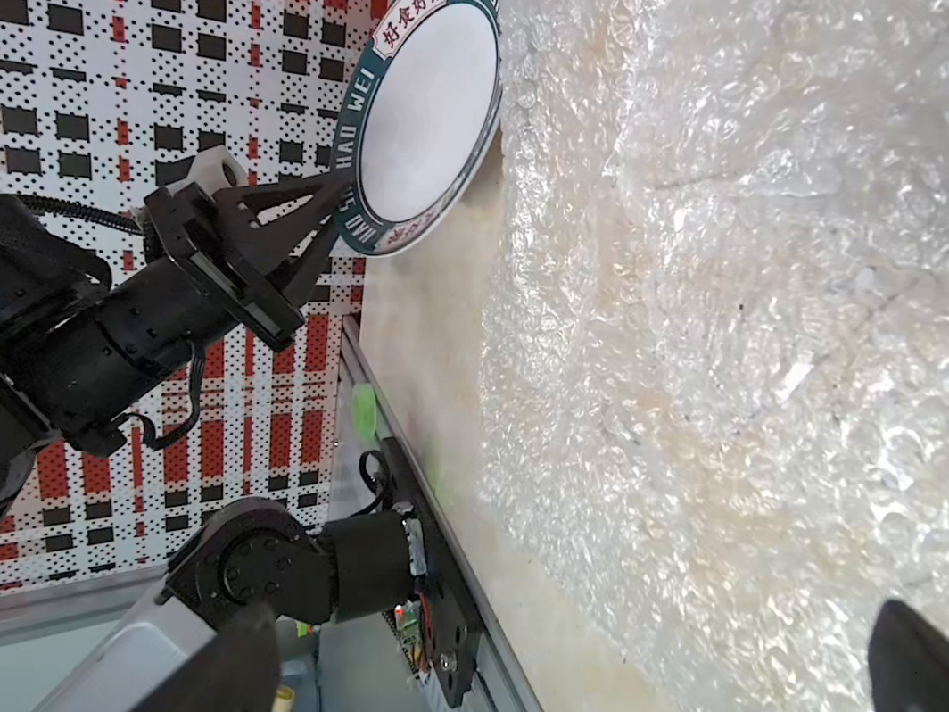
how much left or right till im lined up with the plate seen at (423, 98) -> left by 0.094 m
How far should I advance the hand so its fingertips are level with the plate? -> 0.365 m
What's the gripper-frame vertical offset between the gripper's line and the plate? -> up by 0.025 m
